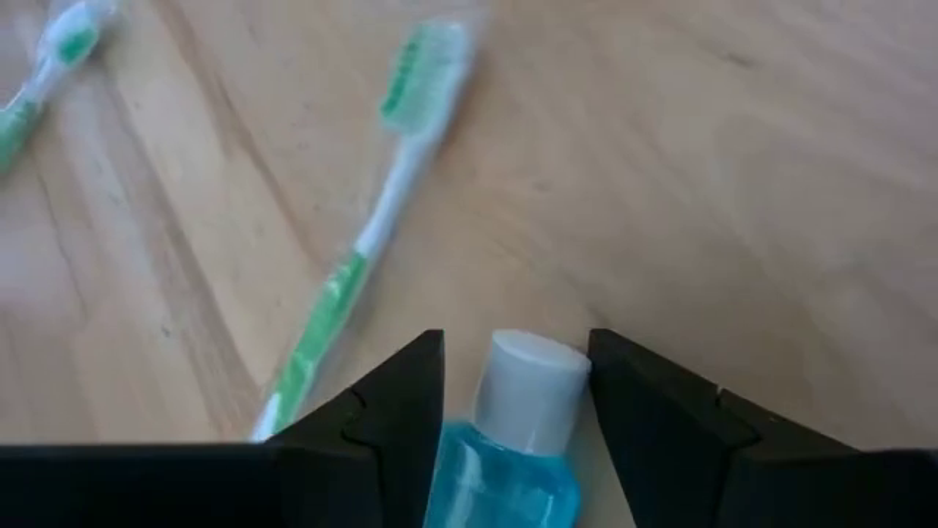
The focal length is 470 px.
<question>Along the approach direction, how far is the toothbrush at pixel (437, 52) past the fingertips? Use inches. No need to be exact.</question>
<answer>1 in</answer>
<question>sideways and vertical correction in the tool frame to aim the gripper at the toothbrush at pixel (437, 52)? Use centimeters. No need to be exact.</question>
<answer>Left: 2 cm, up: 6 cm</answer>
